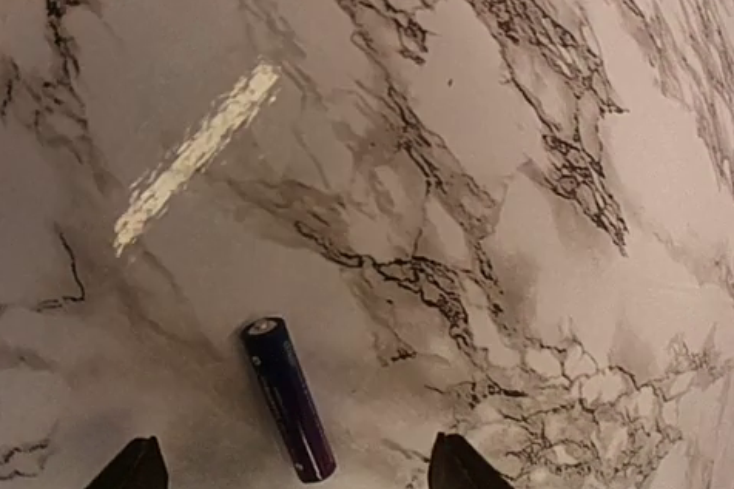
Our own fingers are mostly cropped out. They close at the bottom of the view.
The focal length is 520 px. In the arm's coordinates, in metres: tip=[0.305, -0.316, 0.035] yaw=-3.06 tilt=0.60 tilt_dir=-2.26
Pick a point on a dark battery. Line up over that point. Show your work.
Dark battery: at (267, 338)
Spot straight below the gripper: (250, 417)
Offset right in the image ≈ 0.004 m
Offset up in the image ≈ 0.021 m
Image right, in the arm's axes = (cos(yaw), sin(yaw)) = (cos(-3.06), sin(-3.06)) = (-0.997, -0.082)
Image up, in the arm's axes = (-sin(yaw), cos(yaw)) = (0.082, -0.997)
Move = offset right × image right + offset up × image up = 0.004 × (-0.997, -0.082) + 0.021 × (0.082, -0.997) = (-0.002, -0.021) m
New position = tip + move = (0.305, -0.316) + (-0.002, -0.021) = (0.303, -0.337) m
Length of the move = √((-0.002)² + (-0.021)²) = 0.021 m
Lined up to begin with (within 0.02 m)? 0.021 ≥ 0.02, so no
